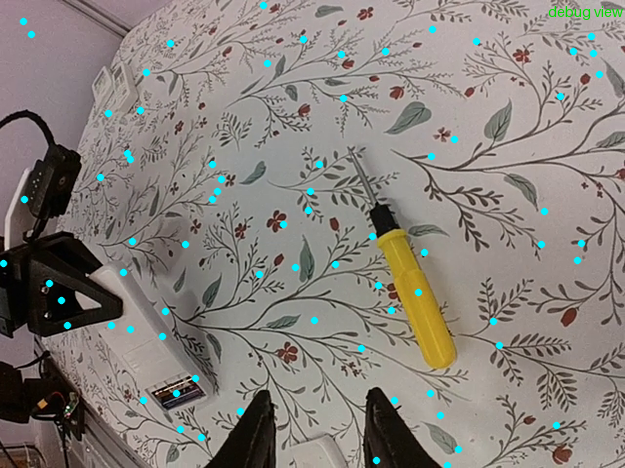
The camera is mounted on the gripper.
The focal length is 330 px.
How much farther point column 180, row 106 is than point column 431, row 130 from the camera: 15.8 cm.
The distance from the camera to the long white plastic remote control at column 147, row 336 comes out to 21.6 cm.
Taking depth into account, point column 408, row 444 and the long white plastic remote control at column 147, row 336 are 21.3 cm apart.
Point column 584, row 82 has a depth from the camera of 15.2 cm.
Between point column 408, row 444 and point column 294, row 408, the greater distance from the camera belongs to point column 294, row 408.
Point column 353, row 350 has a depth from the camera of 19.7 cm.
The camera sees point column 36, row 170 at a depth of 17.9 cm.
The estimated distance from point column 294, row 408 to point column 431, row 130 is 20.8 cm.
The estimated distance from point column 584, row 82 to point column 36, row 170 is 38.0 cm.
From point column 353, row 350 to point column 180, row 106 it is 33.2 cm.
